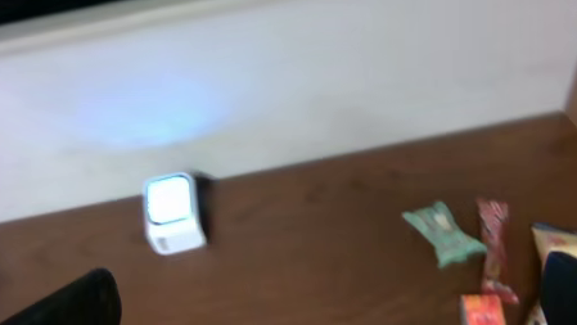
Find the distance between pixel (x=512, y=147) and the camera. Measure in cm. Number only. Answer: 78.9
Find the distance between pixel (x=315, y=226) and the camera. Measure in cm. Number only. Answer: 76.1
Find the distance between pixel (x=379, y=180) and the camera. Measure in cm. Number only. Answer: 80.1
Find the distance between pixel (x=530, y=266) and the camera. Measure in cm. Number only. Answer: 62.9
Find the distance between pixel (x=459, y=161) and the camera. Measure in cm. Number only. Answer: 79.3
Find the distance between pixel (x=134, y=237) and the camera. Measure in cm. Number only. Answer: 82.6
